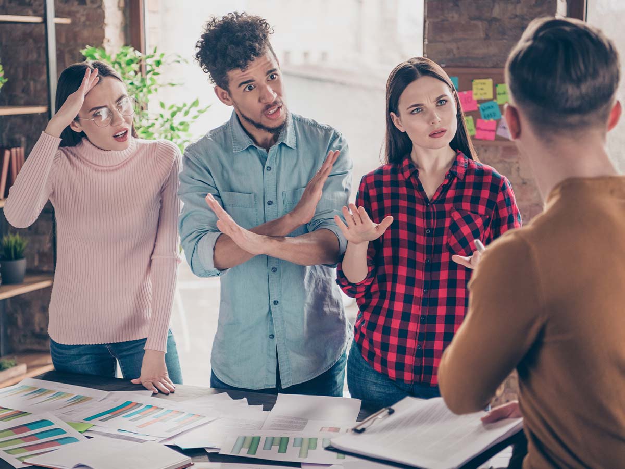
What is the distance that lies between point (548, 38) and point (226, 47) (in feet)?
3.80

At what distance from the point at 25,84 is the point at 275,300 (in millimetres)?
2333

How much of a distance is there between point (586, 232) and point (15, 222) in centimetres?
174

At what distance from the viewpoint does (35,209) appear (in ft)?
6.64

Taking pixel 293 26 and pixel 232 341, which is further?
pixel 293 26

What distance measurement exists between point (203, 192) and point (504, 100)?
72.9 inches

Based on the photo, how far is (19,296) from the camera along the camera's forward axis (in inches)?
141

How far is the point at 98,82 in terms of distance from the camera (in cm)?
203

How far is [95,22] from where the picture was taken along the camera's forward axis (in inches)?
138

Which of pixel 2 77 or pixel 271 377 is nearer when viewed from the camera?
pixel 271 377

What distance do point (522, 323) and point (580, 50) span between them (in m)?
0.38

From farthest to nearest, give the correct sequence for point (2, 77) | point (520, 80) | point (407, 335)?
point (2, 77) > point (407, 335) > point (520, 80)

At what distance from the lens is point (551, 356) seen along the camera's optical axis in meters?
0.89

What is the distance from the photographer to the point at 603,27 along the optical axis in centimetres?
313

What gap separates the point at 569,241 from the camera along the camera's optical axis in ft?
2.79

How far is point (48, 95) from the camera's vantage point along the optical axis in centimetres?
328

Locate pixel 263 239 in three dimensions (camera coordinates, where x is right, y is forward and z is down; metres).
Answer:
(-0.13, 1.71, 0.01)

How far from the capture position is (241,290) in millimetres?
1892

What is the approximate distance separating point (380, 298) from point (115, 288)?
2.67ft

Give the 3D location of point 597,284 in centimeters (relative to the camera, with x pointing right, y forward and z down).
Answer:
(37, 85, 6)

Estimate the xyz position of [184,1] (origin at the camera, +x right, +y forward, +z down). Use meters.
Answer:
(-0.75, 3.82, -1.36)

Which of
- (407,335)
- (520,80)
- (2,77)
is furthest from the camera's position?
(2,77)

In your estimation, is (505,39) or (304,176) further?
(505,39)
